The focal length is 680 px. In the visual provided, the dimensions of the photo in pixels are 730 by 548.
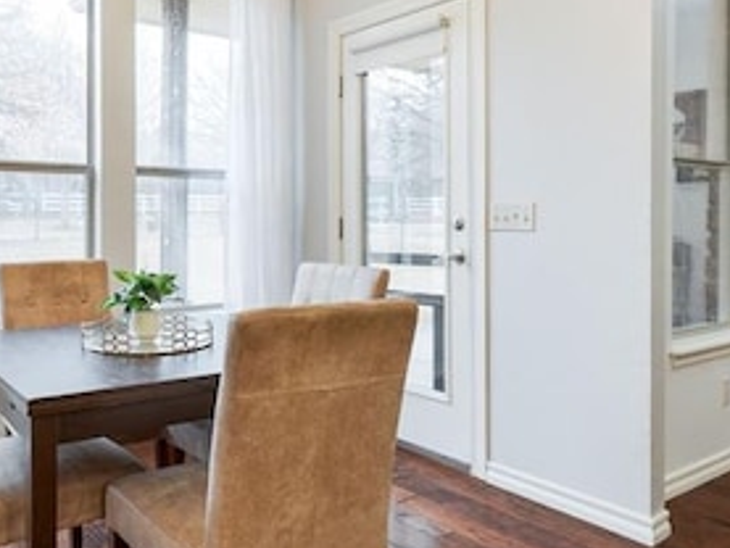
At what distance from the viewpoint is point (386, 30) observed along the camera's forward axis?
3399 mm

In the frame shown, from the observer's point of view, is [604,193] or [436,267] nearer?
[604,193]

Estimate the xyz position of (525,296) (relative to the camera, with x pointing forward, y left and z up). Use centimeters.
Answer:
(296, -61, -7)

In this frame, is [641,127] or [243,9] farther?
[243,9]

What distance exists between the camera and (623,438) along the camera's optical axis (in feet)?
8.89

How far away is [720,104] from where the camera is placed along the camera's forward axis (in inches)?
142

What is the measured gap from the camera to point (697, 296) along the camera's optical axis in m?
3.49

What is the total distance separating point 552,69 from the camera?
280cm

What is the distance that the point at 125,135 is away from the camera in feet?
10.5

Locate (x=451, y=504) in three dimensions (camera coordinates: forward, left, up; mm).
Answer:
(2877, -298, -882)

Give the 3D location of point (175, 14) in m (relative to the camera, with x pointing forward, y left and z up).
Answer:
(3.51, 1.04, 1.42)

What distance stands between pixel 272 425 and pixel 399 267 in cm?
228

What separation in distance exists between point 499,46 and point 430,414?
5.53 feet

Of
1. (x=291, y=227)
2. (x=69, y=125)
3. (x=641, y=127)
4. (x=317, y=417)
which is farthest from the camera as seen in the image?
(x=291, y=227)

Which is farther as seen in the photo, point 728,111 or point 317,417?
point 728,111

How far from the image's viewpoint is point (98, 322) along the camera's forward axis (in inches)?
86.7

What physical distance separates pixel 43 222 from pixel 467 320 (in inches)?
79.6

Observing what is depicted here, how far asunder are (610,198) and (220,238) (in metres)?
2.03

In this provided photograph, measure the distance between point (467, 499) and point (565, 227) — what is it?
114 centimetres

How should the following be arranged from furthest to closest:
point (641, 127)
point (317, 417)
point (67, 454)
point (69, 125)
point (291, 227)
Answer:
point (291, 227), point (69, 125), point (641, 127), point (67, 454), point (317, 417)

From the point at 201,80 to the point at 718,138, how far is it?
8.43 ft

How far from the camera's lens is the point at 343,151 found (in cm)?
373

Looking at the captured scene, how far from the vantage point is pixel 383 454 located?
4.91ft
